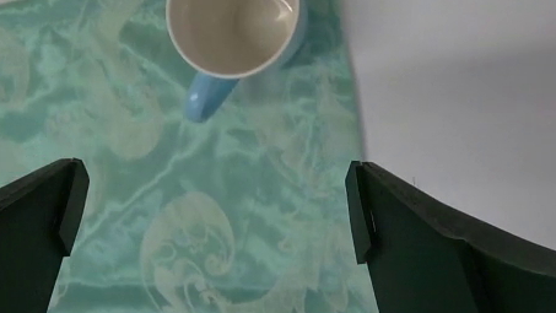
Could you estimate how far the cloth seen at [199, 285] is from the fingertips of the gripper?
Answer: 290 mm
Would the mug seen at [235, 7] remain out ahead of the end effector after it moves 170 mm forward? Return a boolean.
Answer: true
